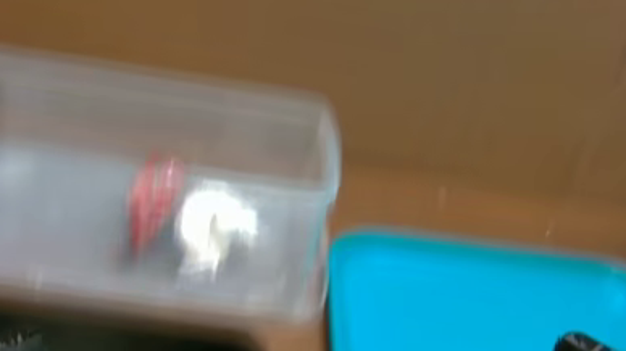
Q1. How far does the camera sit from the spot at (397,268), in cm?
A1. 45

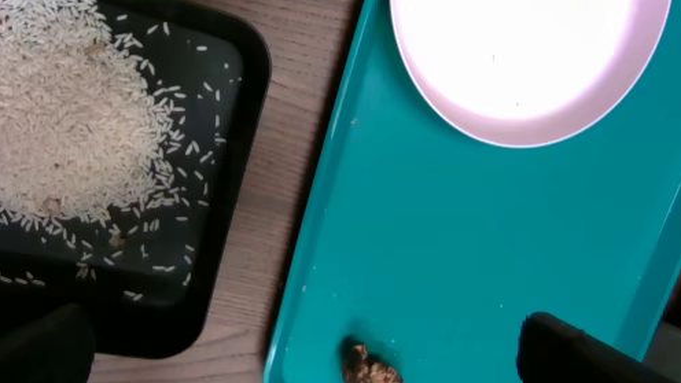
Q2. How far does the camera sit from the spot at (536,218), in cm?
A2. 33

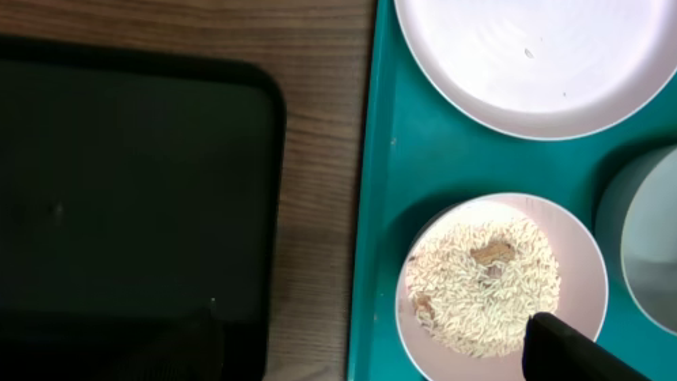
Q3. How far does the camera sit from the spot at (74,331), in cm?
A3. 28

